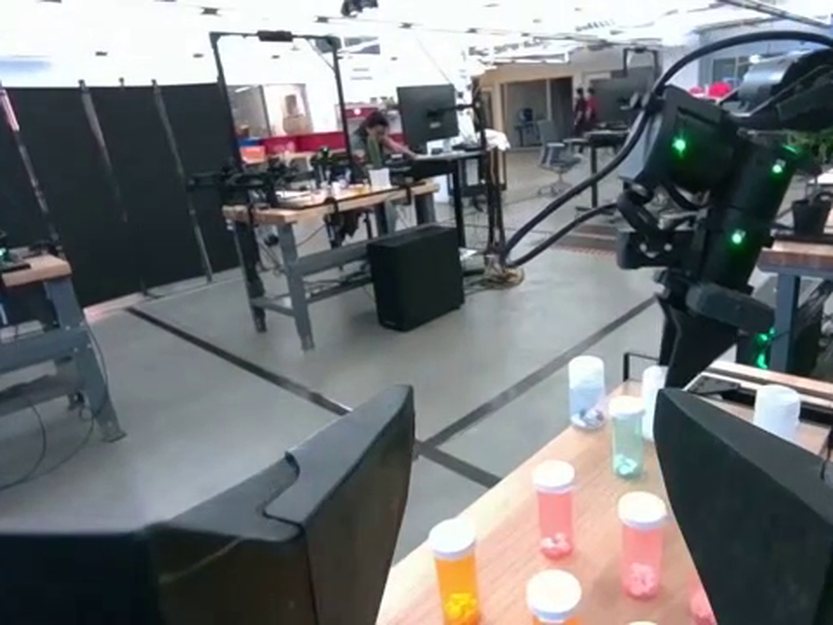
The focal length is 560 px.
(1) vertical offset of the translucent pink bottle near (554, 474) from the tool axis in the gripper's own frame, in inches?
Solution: 6in down
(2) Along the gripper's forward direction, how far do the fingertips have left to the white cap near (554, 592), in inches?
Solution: 5in
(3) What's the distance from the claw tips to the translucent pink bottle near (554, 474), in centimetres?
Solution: 27cm
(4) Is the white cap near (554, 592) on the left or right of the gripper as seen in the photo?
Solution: right
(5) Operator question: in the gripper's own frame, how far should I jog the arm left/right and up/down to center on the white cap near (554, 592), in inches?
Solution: 1in right; 6in down
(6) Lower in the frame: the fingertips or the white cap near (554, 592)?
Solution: the white cap near (554, 592)
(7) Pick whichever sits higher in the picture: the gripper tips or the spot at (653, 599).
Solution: the gripper tips
